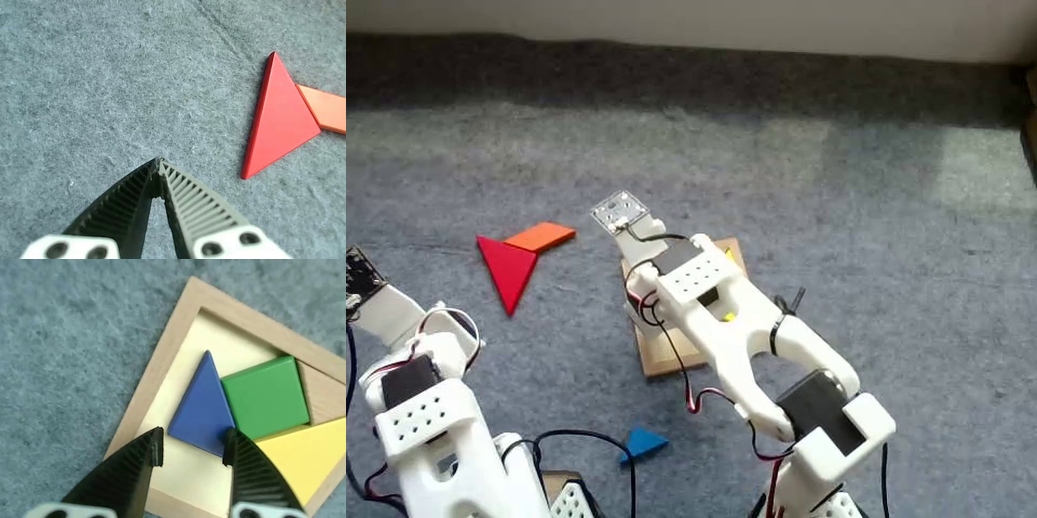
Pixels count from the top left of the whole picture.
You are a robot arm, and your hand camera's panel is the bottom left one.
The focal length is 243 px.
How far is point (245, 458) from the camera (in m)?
0.098
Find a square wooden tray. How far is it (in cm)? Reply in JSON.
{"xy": [157, 370], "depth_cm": 11.6}
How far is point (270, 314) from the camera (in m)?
0.116
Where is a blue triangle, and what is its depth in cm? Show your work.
Location: (202, 409)
Edges: (185, 392), (230, 412)
Span in the image = sqrt((230 - 185)^2 + (412 - 392)^2) = 49 px
Real span ≈ 2.4 cm
Distance = focal length * real span / span in the image = 243 * 2.4 / 49 = 11.9 cm
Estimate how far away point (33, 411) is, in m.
0.131
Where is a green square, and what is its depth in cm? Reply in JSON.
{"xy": [265, 397], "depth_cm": 11.6}
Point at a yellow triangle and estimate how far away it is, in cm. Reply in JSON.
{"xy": [294, 456], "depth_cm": 12.6}
